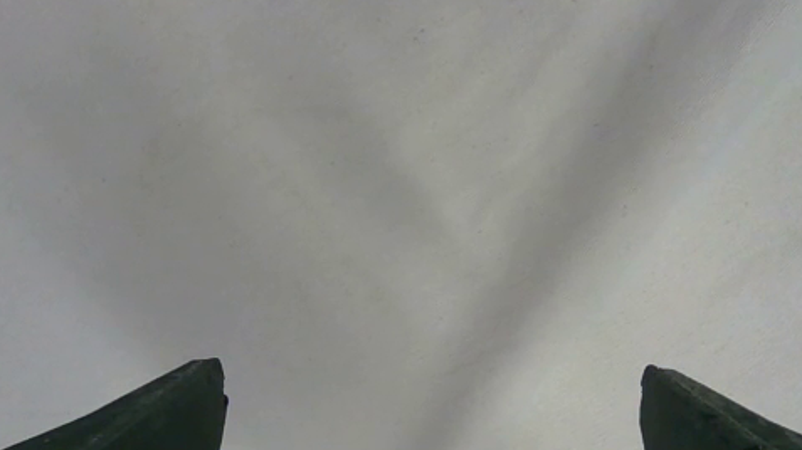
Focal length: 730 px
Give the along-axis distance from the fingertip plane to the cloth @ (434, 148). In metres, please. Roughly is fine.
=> About 0.08 m.
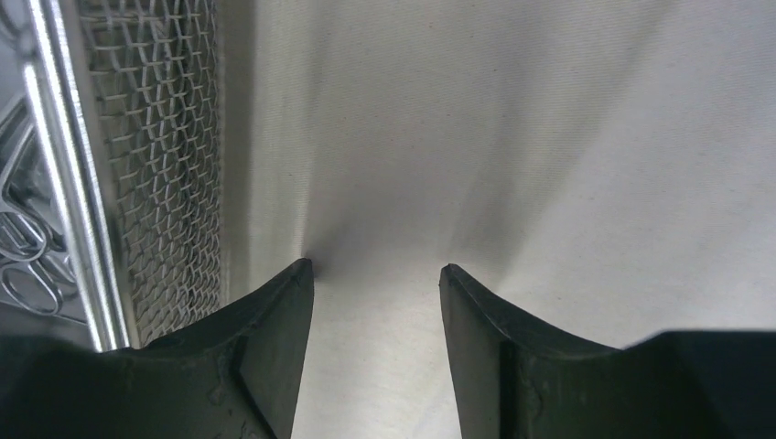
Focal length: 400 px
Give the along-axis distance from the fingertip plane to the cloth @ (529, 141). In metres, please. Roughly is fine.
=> About 0.02 m.
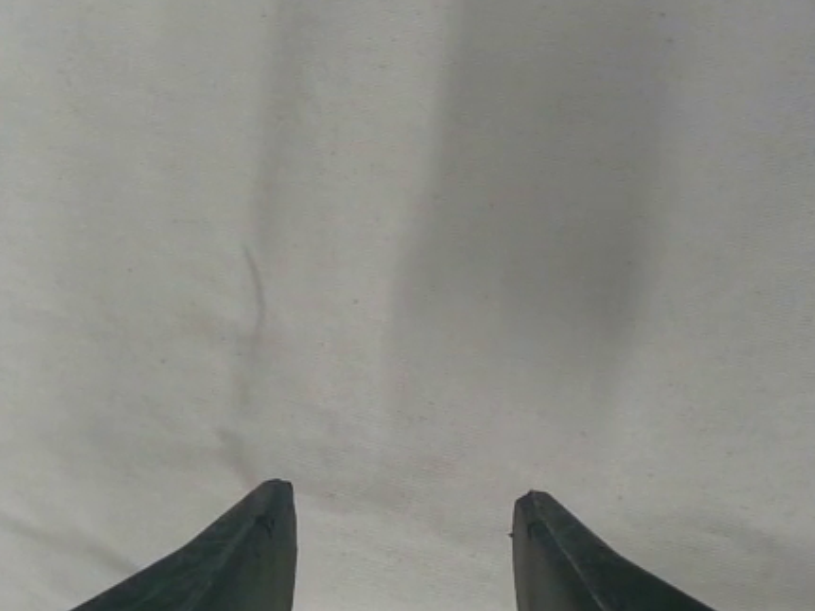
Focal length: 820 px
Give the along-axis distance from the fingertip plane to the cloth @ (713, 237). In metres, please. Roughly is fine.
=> About 0.05 m.
